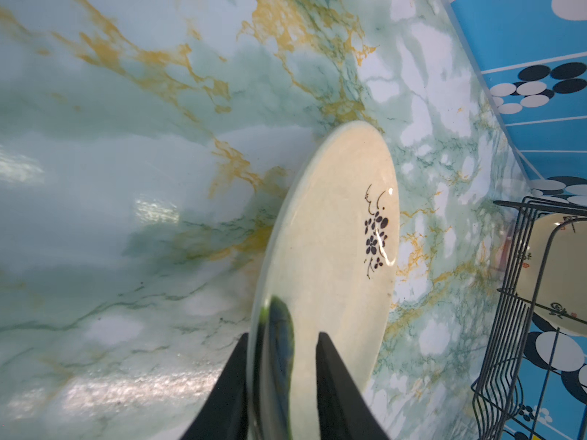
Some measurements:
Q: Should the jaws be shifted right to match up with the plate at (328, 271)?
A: Yes
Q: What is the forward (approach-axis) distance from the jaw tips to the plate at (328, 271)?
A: 4.6 cm
